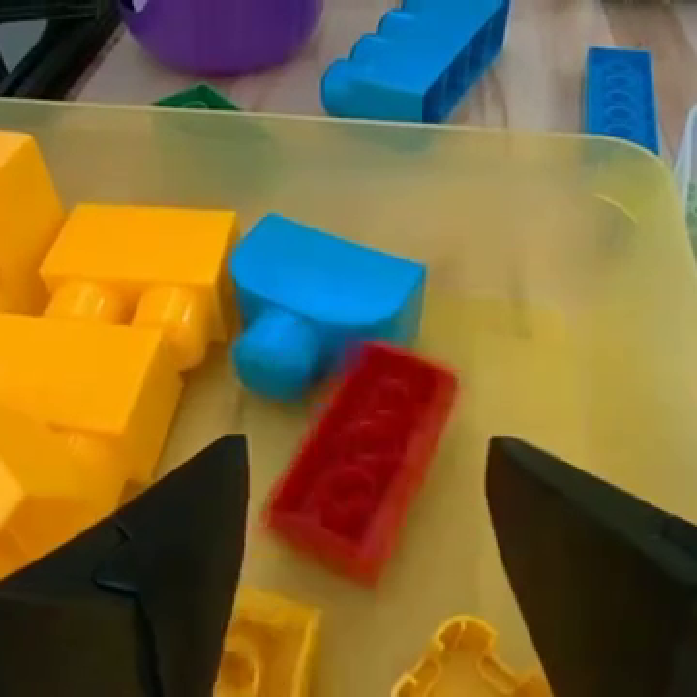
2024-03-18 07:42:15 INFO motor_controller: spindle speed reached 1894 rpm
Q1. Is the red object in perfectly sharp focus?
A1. No, it's slightly blurred.

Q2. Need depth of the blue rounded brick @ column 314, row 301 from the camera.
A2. It's 7.9 inches away.

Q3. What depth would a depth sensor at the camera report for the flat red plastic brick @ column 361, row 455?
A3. The camera is 6.9 inches from the flat red plastic brick @ column 361, row 455.

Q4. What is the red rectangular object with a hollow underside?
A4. It is a red plastic toy building brick.

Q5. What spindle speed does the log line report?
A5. The log line reports a spindle speed of 1894 rpm.

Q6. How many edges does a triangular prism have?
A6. Nine edges

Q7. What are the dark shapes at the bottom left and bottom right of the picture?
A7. They are the black fingers of a gripper.

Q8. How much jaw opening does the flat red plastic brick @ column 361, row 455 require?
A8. Just about 1.3 inches.

